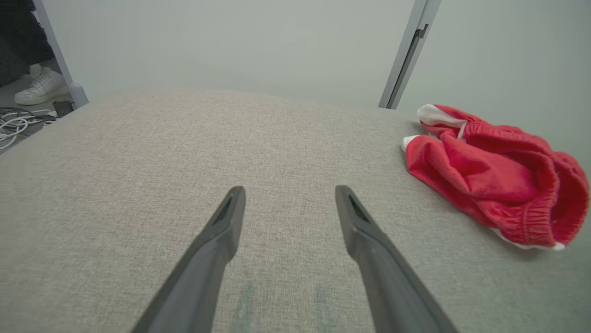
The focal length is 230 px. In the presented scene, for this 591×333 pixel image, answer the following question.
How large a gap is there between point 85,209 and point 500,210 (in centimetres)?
34.9

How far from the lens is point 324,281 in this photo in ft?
0.512

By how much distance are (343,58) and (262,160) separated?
21.19 inches

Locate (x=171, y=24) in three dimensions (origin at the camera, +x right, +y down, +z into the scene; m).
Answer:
(-0.328, -0.405, 0.585)

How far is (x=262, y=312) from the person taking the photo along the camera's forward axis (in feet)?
0.456

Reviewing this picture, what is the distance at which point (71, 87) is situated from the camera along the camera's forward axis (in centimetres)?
68.1

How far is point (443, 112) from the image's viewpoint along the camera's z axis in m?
0.289

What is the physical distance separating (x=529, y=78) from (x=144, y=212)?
101.6cm

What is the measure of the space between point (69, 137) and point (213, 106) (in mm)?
179

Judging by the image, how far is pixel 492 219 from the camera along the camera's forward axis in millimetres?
188

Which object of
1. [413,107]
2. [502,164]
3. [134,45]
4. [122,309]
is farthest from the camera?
[413,107]

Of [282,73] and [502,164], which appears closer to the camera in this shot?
[502,164]

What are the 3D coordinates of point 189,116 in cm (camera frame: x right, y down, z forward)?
(-14.5, -8.2, 30.7)

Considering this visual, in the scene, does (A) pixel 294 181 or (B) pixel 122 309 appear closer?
(B) pixel 122 309

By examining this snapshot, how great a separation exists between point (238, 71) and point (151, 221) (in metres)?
0.596

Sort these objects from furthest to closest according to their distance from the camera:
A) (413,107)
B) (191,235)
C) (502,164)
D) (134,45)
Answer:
(413,107) → (134,45) → (502,164) → (191,235)

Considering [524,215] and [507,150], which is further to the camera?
[507,150]

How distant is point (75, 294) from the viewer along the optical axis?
5.28 inches

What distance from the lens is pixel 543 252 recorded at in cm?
19.2

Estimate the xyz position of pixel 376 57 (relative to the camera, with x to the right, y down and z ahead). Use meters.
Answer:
(0.234, -0.342, 0.638)

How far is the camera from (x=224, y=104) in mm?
355

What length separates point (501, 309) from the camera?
154mm

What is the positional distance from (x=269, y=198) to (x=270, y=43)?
1.856ft
